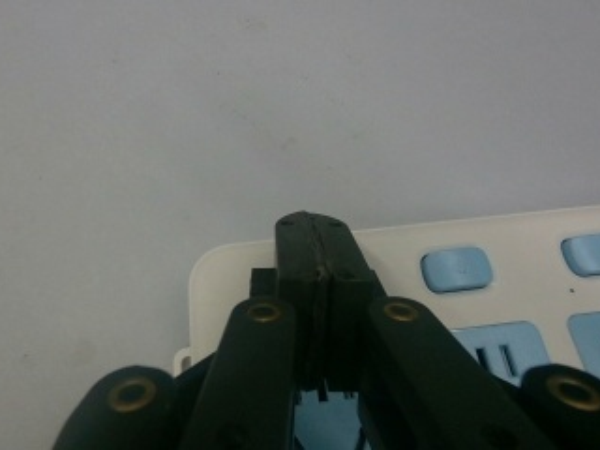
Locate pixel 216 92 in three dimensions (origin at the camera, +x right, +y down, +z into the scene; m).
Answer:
(-0.036, -0.057, 0.173)

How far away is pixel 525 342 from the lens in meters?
0.109

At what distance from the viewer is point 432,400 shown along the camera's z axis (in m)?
0.055

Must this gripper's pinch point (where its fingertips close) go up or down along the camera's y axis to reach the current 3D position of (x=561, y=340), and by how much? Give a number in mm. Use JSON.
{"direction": "down", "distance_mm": 21}

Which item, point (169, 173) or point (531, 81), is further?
point (531, 81)

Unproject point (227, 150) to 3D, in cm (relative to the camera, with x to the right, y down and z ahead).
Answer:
(-2.9, -3.0, 16.1)

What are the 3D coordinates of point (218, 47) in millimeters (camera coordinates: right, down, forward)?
(-38, -81, 184)

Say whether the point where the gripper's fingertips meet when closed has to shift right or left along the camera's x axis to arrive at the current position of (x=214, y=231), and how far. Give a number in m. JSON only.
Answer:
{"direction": "left", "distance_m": 0.032}

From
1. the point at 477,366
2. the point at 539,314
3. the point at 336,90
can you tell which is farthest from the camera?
the point at 336,90

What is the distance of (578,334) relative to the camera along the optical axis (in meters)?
0.111

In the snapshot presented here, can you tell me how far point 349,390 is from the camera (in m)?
0.081

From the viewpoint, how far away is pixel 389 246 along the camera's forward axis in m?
0.117

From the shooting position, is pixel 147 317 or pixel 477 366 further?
pixel 147 317

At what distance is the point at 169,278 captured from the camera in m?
0.138

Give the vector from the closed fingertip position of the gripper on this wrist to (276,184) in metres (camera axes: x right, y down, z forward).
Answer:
(-0.010, -0.024, 0.044)

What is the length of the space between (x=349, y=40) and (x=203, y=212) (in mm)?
109

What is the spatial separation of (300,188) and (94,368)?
0.309 ft

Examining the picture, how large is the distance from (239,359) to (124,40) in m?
0.176

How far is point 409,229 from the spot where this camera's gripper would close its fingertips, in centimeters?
3.2

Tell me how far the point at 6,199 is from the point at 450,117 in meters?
0.180

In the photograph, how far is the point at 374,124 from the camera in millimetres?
171

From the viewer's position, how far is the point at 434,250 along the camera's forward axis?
0.386 ft

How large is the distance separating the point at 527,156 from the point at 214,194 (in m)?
0.126

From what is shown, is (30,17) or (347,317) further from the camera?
(30,17)

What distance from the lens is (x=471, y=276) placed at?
0.113 metres

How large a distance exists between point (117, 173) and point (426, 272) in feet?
0.385

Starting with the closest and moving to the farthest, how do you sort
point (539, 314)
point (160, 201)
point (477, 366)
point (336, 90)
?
point (477, 366)
point (539, 314)
point (160, 201)
point (336, 90)
